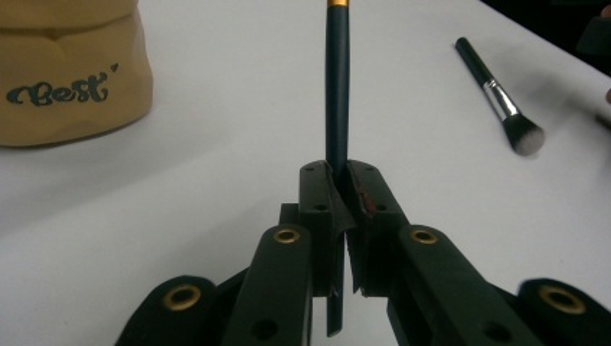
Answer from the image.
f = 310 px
the thin dark brush at pixel (336, 87) depth - 8.6 centimetres
depth to pixel (117, 120) - 14.9 centimetres
pixel (67, 137) distance from viewpoint - 13.9 centimetres
farther object (the tan cup at pixel (72, 80) | pixel (190, 92)) - pixel (190, 92)
